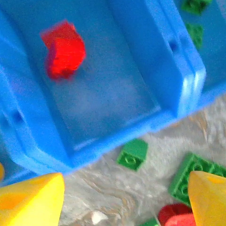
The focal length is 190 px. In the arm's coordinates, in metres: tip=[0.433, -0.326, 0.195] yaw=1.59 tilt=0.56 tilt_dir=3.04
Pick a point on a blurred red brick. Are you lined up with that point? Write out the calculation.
Blurred red brick: pixel (64, 49)
Where the gripper would land: (117, 151)
Gap right in the image ≈ -0.064 m
Gap up in the image ≈ 0.124 m
Image right, in the arm's axes = (cos(yaw), sin(yaw)) = (cos(1.59), sin(1.59)) = (-0.019, 1.000)
Image up, in the arm's axes = (-sin(yaw), cos(yaw)) = (-1.000, -0.019)
Move = gap right × image right + gap up × image up = -0.064 × (-0.019, 1.000) + 0.124 × (-1.000, -0.019) = (-0.123, -0.066) m
Goal = tip + move = (0.433, -0.326) + (-0.123, -0.066) = (0.310, -0.392) m
Distance to move = √((-0.123)² + (-0.066)²) = 0.140 m
Lined up (within 0.02 m)? 0.140 ≥ 0.02, so no
